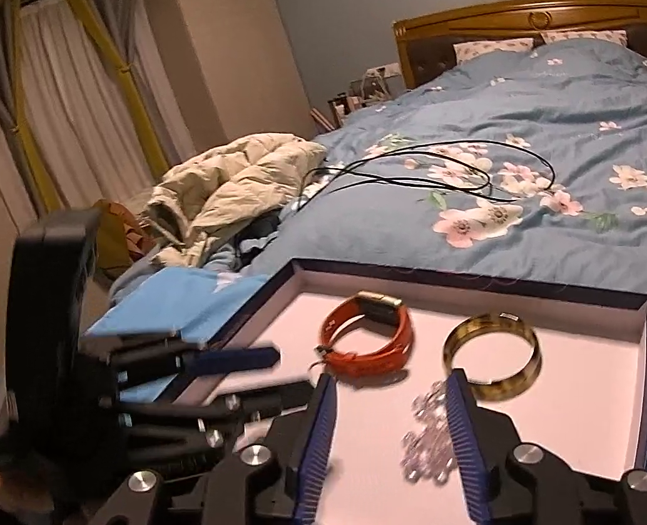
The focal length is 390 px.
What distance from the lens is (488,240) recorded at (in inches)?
19.48

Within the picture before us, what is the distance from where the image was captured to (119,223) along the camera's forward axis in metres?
1.91

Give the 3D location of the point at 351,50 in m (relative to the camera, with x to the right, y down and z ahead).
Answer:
(0.144, -1.504, 2.422)

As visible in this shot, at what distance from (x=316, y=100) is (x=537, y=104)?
2.27 meters

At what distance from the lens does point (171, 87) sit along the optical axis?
2481 millimetres

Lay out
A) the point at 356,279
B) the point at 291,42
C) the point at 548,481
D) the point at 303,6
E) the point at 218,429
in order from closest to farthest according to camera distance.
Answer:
the point at 548,481 < the point at 218,429 < the point at 356,279 < the point at 303,6 < the point at 291,42

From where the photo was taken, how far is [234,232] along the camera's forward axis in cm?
86.2

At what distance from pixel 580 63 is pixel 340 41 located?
68.85 inches

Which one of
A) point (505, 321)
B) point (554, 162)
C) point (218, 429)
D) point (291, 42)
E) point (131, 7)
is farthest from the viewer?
point (291, 42)

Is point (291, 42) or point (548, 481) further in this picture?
point (291, 42)

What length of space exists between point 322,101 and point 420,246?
8.779ft

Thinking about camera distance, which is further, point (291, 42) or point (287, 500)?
point (291, 42)

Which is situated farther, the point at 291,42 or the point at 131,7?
the point at 291,42

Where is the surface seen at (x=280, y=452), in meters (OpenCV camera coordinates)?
(-0.011, 0.043, 0.081)

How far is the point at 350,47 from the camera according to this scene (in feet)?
7.89

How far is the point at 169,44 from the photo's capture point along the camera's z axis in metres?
2.24

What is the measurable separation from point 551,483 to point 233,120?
2699 mm

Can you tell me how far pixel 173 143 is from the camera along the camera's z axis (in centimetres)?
255.4

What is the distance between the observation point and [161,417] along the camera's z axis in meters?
0.15

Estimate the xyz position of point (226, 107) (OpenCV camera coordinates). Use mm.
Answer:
(-688, -1048, 2410)

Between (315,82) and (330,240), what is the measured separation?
2612 millimetres

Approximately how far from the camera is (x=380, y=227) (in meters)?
0.54

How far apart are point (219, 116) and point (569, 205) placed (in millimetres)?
2329
